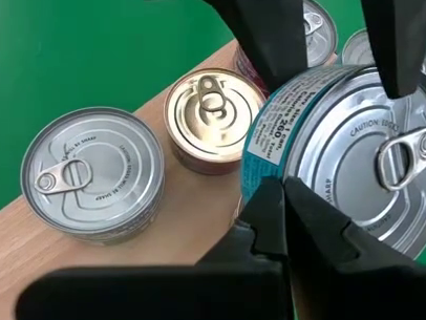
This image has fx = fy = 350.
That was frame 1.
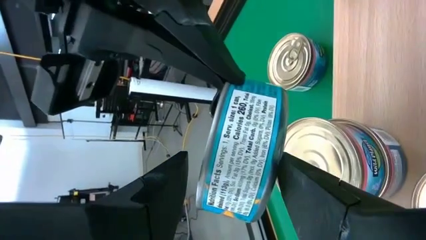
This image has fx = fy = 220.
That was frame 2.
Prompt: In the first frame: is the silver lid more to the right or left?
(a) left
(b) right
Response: a

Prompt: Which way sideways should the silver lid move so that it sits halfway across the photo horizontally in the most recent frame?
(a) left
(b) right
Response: a

